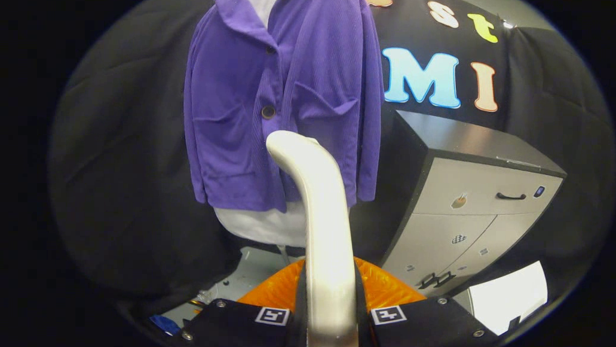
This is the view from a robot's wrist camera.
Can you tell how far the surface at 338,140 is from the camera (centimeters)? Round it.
The range from the camera to the surface at 338,140 is 30 centimeters.
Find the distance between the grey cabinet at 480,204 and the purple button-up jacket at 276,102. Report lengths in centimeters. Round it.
The distance from the grey cabinet at 480,204 to the purple button-up jacket at 276,102 is 47 centimeters.
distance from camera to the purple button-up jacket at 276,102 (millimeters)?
The range from the camera to the purple button-up jacket at 276,102 is 268 millimeters.
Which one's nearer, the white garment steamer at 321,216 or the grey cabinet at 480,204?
When the white garment steamer at 321,216 and the grey cabinet at 480,204 are compared by distance to the camera, the closer is the white garment steamer.
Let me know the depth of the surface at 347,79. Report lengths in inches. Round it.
The surface at 347,79 sits 10 inches from the camera.
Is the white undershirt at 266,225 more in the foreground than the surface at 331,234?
no
